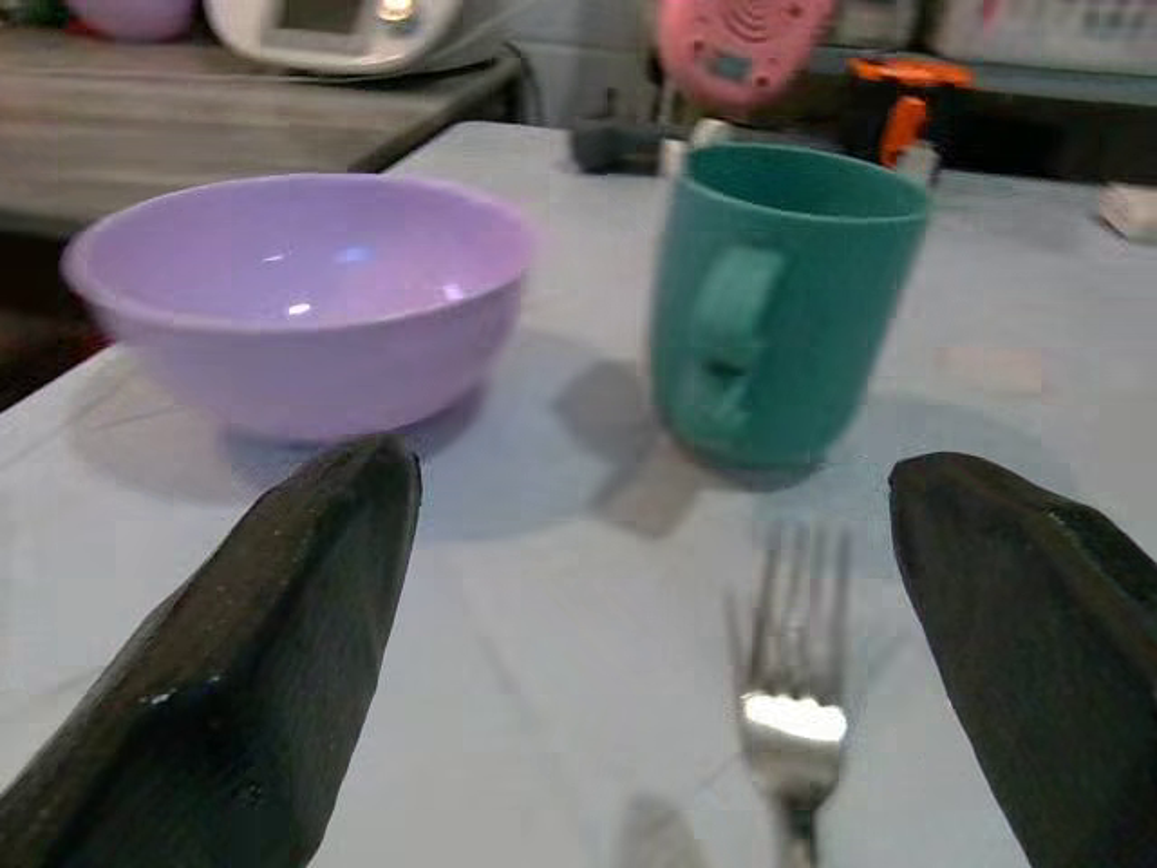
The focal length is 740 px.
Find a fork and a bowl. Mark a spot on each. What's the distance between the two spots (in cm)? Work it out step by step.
Fork: at (792, 722), depth ≈ 17.0 cm
Bowl: at (319, 308), depth ≈ 29.7 cm
Difference across the image ≈ 19.2 cm
Depth difference = 29.7 − 17.0 = 12.7 cm
Straight-line distance = √(difference across the image² + depth difference²) = √(19.2² + 12.7²) = 23.0 cm
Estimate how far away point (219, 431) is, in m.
0.254
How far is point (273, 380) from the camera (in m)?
0.198
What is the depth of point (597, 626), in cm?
19.4
